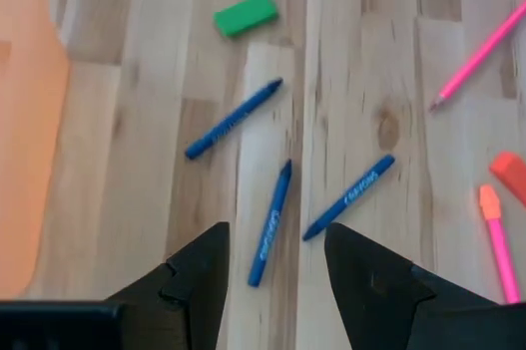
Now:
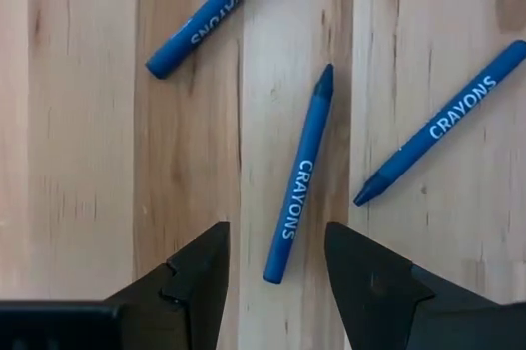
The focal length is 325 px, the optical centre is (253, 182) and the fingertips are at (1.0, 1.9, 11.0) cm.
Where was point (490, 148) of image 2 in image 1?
[378, 212]
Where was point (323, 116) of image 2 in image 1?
[285, 187]
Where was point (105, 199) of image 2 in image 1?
[148, 231]
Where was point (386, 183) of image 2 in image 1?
[320, 228]
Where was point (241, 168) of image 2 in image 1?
[236, 216]
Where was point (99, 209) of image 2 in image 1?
[143, 238]
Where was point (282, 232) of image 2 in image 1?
[260, 252]
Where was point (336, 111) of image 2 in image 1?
[292, 186]
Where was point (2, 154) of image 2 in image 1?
[84, 200]
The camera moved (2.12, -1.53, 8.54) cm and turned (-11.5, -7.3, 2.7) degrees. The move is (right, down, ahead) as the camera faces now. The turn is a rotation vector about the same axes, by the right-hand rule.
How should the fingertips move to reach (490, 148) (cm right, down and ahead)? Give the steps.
Match in image 1: (378, 212)
Lens distortion: small
With the camera's turn undone = (378, 212) rotated by (11.5, 7.3, -2.7) degrees = (429, 139)
Shift in x = 429 - 490 = -61 px
Pixels from centre = 429 - 253 = 176 px
Depth = (focal length · move right - pixels from centre · move ahead) / shift = (325 · 2.12 - 176 · 8.54) / (-61) = (689 - 1503.04) / (-61) = -814.04 / (-61) = 13.3 cm
Right of the camera = (x - centre x) · depth / focal length = (490 - 253) · 13.3 / 325 = 9.7 cm
Down from the camera = (y - centre y) · depth / focal length = (148 - 182) · 13.3 / 325 = -1.4 cm
Offset = (right, down, depth) - fingertips = (9.7, -1.4, 13.3) - (1.0, 1.9, 11.0) = (8.7, -3.3, 2.3) cm
Would closing now pinch that exact spot? no
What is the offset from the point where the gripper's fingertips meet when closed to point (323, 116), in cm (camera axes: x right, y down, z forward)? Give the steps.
Match in image 1: (285, 187)
Lens distortion: small
With the camera's turn undone = (285, 187) rotated by (11.5, 7.3, -2.7) degrees = (327, 118)
Shift in x = 327 - 323 = 4 px, too small to triangulate
Depth by eye ≈ 12.3 cm
Right of the camera = (x - centre x) · depth / focal length = (323 - 253) · 12.3 / 325 = 2.6 cm
Down from the camera = (y - centre y) · depth / focal length = (116 - 182) · 12.3 / 325 = -2.5 cm
Offset = (right, down, depth) - fingertips = (2.6, -2.5, 12.3) - (1.0, 1.9, 11.0) = (1.6, -4.4, 1.3) cm
Would closing now pinch that exact spot? no
